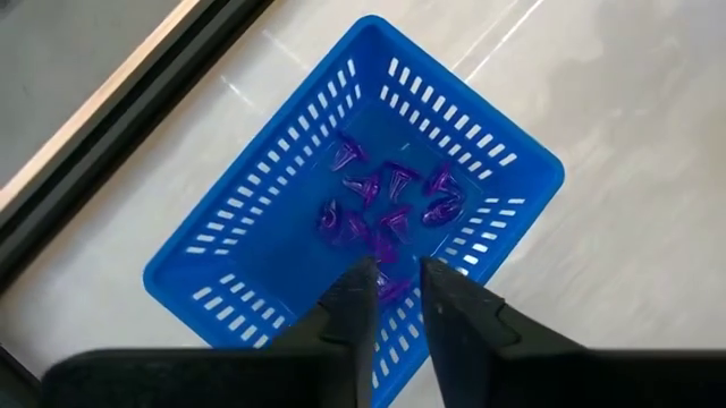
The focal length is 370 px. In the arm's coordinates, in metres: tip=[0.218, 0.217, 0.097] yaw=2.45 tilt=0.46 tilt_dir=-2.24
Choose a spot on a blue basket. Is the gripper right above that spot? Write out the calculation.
Blue basket: at (353, 215)
Going straight down, the gripper lands at: (386, 261)
Offset right in the image ≈ -0.018 m
Offset up in the image ≈ 0.025 m
Image right, in the arm's axes = (cos(yaw), sin(yaw)) = (cos(2.45), sin(2.45)) = (-0.770, 0.638)
Image up, in the arm's axes = (-sin(yaw), cos(yaw)) = (-0.638, -0.770)
Move = offset right * image right + offset up * image up = -0.018 * (-0.770, 0.638) + 0.025 * (-0.638, -0.770) = (-0.002, -0.031) m
New position = tip + move = (0.218, 0.217) + (-0.002, -0.031) = (0.216, 0.186) m
Distance to move = sqrt((-0.002)^2 + (-0.031)^2) = 0.031 m
Lined up (within 0.02 m)? 0.031 >= 0.02, so no
